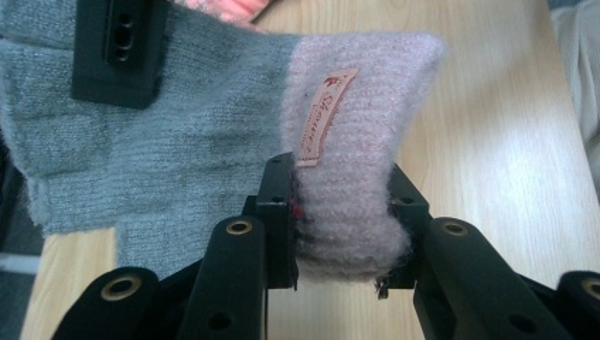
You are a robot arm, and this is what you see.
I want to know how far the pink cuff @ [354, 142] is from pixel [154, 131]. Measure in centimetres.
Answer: 7.9 centimetres
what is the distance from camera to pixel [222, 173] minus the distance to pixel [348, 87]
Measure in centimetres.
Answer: 2.2 centimetres
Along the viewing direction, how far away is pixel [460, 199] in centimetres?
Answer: 25.9 centimetres
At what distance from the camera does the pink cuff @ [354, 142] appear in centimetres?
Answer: 8.9 centimetres
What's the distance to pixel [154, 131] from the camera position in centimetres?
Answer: 12.0 centimetres
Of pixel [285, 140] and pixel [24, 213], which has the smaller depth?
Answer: pixel [285, 140]
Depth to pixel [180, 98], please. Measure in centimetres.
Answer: 13.0 centimetres
